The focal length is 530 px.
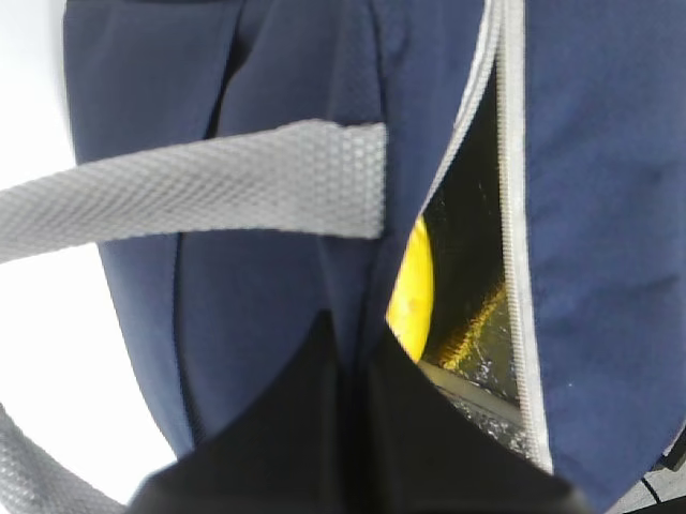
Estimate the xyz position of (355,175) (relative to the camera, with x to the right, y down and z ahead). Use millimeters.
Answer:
(2, -13, 103)

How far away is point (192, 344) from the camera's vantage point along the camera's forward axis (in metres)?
0.159

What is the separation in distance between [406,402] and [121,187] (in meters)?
0.069

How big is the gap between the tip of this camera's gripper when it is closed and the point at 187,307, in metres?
0.062

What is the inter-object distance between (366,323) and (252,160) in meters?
0.040

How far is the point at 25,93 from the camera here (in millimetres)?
270

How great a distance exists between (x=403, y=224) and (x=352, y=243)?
0.44 inches

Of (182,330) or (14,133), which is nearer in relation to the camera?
(182,330)

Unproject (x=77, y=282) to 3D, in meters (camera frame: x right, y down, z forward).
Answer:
(-0.148, 0.024, 0.297)

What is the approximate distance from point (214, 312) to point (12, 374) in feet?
0.707

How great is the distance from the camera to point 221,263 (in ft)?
0.474

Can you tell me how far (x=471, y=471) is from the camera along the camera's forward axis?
2.39 inches

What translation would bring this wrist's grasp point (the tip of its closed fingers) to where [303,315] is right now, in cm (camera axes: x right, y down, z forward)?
(-1.3, -1.2, 1.7)

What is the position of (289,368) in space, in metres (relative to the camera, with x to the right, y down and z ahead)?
(-0.009, 0.022, 0.090)

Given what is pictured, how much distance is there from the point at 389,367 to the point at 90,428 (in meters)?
0.290

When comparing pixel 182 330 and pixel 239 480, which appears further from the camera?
pixel 182 330

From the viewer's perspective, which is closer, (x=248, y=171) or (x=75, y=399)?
(x=248, y=171)

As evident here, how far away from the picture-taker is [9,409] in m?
0.299

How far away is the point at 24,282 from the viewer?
28.9 cm

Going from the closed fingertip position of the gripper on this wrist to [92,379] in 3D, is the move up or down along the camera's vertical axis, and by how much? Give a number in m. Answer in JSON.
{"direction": "down", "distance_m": 0.050}

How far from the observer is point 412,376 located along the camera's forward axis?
8.8 cm

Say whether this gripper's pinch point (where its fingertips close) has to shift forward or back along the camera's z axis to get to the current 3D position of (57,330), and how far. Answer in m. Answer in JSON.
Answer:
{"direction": "forward", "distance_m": 0.179}

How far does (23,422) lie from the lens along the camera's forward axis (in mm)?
304

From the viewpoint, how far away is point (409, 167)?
107mm

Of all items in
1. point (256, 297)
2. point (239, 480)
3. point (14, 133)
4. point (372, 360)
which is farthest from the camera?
point (14, 133)

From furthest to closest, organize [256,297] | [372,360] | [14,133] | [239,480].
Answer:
[14,133] > [256,297] > [372,360] > [239,480]

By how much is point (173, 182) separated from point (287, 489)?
6.9cm
